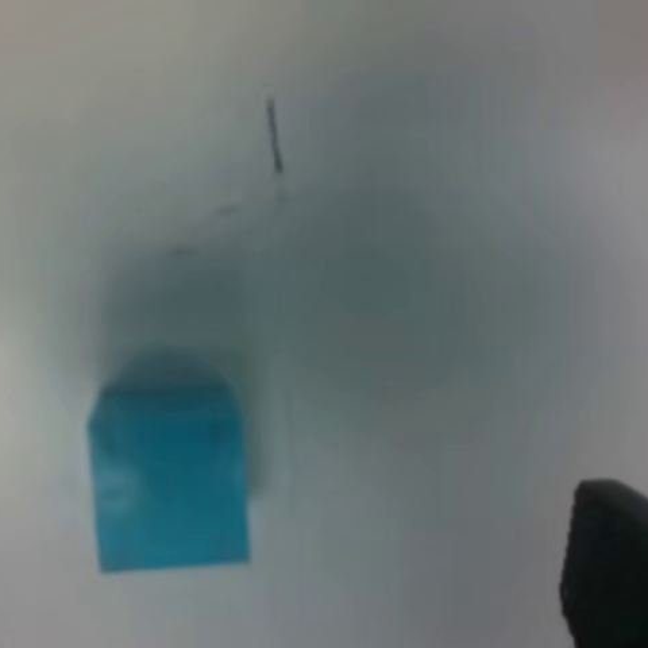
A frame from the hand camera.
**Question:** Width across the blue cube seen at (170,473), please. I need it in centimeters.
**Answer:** Measured across, the blue cube seen at (170,473) comes to 3.9 centimeters.

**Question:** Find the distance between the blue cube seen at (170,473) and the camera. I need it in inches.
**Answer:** The blue cube seen at (170,473) lies at roughly 8.4 inches from the camera.

